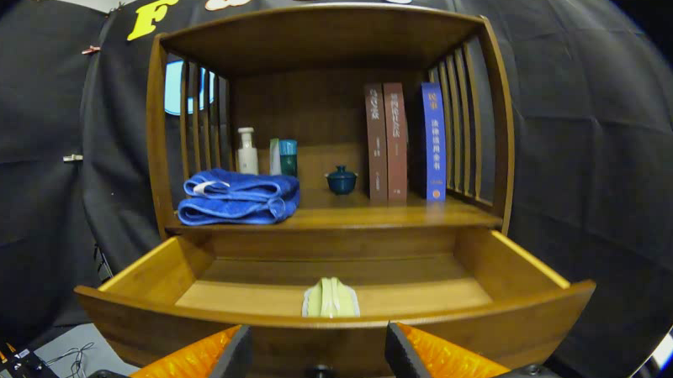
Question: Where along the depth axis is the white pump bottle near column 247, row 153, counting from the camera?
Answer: 59.0cm

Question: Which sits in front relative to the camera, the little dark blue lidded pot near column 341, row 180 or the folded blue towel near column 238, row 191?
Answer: the folded blue towel

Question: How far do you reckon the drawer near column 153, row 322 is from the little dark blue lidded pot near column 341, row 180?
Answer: 48.8cm

